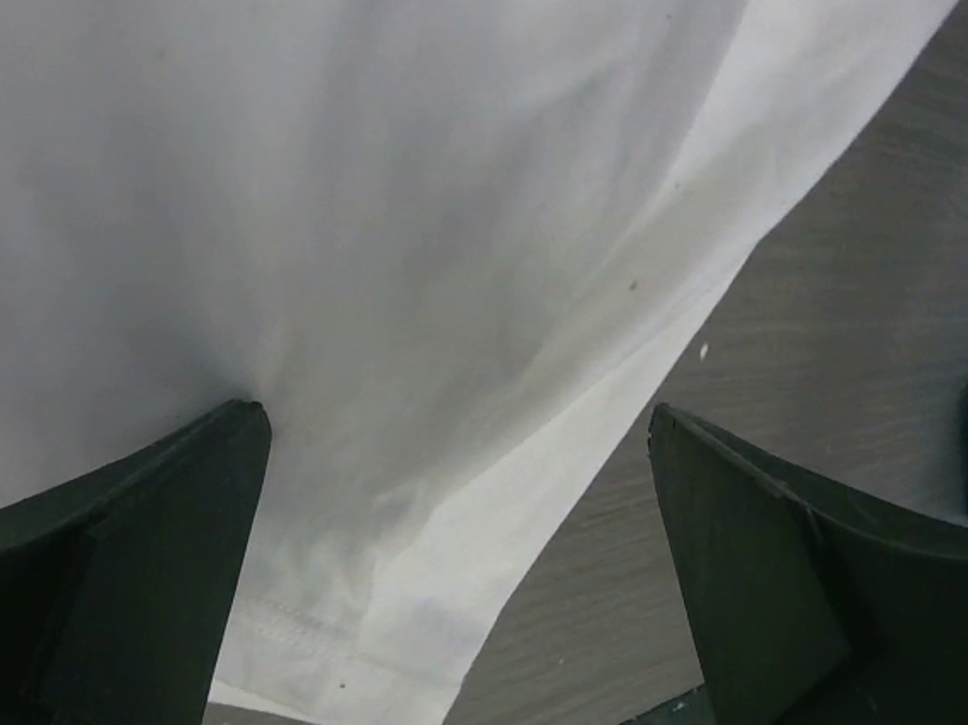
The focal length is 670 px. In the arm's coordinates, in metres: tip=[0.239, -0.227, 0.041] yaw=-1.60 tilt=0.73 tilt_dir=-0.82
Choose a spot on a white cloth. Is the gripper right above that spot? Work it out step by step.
White cloth: at (422, 191)
Spot straight below the gripper: (399, 378)
Error right in the picture ≈ 0.008 m
Error up in the picture ≈ 0.046 m
Picture right, in the arm's axes = (cos(yaw), sin(yaw)) = (cos(-1.60), sin(-1.60)) = (-0.029, -1.000)
Picture up, in the arm's axes = (-sin(yaw), cos(yaw)) = (1.000, -0.029)
Move = error right × picture right + error up × picture up = 0.008 × (-0.029, -1.000) + 0.046 × (1.000, -0.029) = (0.046, -0.009) m
New position = tip + move = (0.239, -0.227) + (0.046, -0.009) = (0.285, -0.236) m
Length of the move = √(0.046² + (-0.009)²) = 0.047 m
Lined up (within 0.02 m)? 0.047 ≥ 0.02, so no
